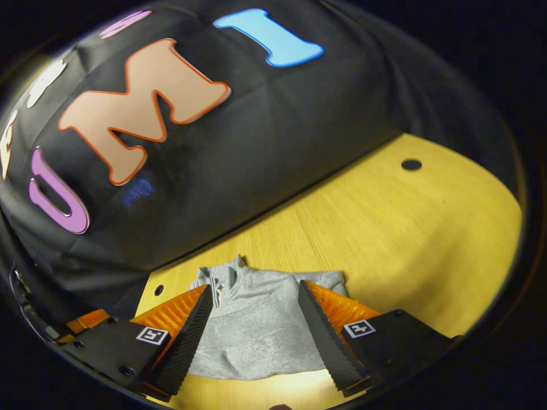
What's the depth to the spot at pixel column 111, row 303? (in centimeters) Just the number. 43
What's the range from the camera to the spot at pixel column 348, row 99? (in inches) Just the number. 13
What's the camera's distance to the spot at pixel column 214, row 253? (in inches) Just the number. 20
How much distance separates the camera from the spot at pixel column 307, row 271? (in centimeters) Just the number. 32
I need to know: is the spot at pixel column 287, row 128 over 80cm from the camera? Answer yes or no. No.
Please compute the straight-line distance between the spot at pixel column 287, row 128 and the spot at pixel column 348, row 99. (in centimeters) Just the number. 17
